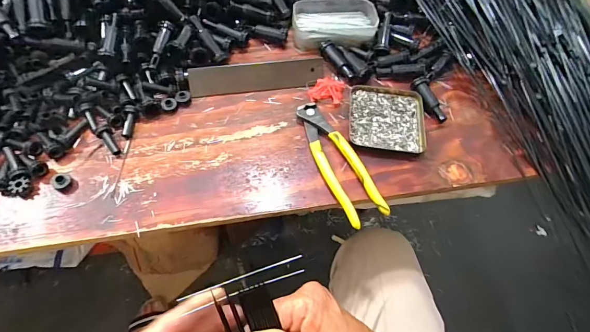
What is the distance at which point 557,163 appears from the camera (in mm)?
433

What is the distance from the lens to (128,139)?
43.7 cm

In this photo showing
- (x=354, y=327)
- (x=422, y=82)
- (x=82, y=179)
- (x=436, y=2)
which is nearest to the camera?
(x=354, y=327)

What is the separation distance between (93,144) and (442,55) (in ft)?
1.544

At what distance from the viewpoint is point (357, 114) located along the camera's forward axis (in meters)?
0.466

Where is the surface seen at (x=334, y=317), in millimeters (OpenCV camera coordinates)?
(30, 116, 283)

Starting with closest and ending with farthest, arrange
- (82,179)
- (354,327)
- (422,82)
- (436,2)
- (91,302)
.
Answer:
(354,327) → (82,179) → (422,82) → (436,2) → (91,302)

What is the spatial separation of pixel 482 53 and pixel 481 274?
0.760m

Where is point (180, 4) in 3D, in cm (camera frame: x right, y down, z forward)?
(-15.5, -22.0, 49.6)

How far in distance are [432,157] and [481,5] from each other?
233mm

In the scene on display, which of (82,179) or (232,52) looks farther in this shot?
(232,52)

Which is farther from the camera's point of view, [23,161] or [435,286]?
[435,286]

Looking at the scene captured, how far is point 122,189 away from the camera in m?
0.407

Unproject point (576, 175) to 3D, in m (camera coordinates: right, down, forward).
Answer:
(0.334, 0.011, 0.423)

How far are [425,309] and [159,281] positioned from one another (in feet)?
2.522

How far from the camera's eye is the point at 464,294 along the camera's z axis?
3.364 ft

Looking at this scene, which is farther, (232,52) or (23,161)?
(232,52)

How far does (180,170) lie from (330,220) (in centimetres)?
78.0

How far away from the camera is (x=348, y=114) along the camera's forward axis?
18.42 inches

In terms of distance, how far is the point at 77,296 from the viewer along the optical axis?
1.014 metres

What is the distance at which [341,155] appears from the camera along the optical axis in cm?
44.3

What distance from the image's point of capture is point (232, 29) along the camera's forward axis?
1.632 feet

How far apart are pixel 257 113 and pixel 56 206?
243mm
